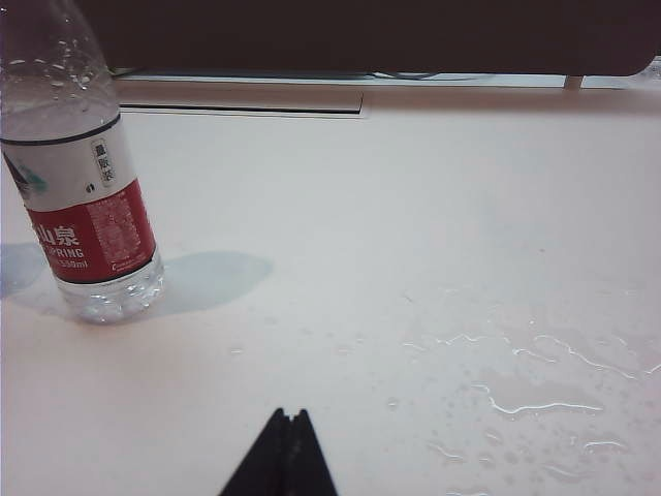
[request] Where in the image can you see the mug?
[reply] This image doesn't seem to have a mug in it.
[request] what depth is point [338, 68] at
I need it in cm. Tell me briefly.
[reply] Depth: 74 cm.
[request] distance from camera to the bottle in cm? Tell me briefly.
[reply] 26 cm.
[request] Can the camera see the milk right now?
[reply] no
